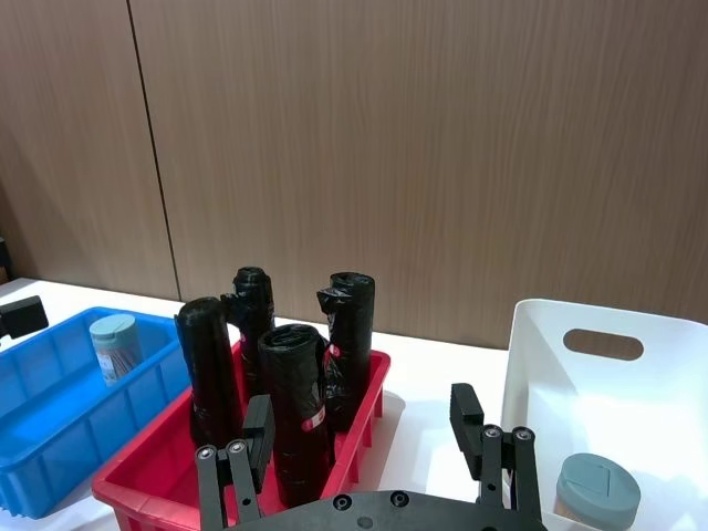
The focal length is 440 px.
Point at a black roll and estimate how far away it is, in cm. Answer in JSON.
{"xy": [215, 423], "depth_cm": 39.4}
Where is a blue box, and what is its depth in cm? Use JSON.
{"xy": [52, 453], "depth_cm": 36.5}
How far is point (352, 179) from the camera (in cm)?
59.4
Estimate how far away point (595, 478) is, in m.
0.30
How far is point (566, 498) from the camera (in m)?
0.30
